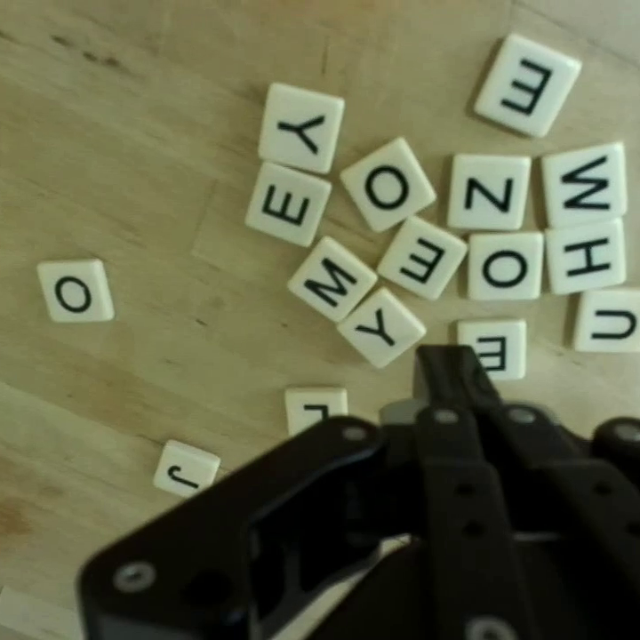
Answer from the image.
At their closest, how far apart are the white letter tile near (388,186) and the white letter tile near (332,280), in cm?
1
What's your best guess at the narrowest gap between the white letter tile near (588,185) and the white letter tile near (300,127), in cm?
5
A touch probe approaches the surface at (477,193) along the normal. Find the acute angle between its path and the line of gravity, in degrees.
2
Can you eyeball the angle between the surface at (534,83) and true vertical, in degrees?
87
